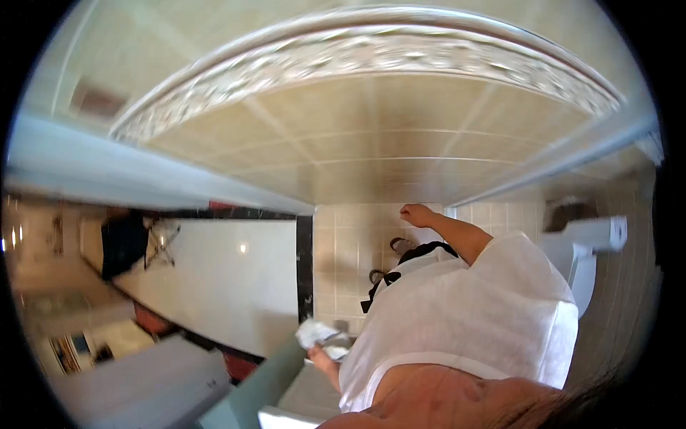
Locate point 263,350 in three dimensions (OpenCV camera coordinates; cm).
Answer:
(-58.1, 108.6, 144.7)

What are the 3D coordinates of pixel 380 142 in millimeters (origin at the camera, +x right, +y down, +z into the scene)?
(89, -142, 408)

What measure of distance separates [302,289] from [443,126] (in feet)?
4.397

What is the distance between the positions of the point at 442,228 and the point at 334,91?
1.375 feet

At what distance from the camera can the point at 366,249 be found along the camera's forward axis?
1361mm

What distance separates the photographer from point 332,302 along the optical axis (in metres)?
1.373

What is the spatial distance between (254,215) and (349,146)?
4.140 feet

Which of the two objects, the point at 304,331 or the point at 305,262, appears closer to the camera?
the point at 304,331

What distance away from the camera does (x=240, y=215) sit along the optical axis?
61.09 inches

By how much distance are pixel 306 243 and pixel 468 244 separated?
1139 mm

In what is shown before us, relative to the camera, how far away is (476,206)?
119.6cm

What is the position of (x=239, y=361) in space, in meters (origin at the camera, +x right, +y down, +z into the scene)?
(-0.878, 1.334, 1.526)

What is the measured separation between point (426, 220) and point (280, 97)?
1.542ft

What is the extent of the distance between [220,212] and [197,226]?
1.117ft

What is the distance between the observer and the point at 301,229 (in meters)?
1.447

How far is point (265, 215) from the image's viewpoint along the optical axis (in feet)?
4.949

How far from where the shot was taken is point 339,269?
1.385 metres

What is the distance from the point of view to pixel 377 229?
1363mm

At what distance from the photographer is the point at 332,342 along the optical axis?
57.5 cm
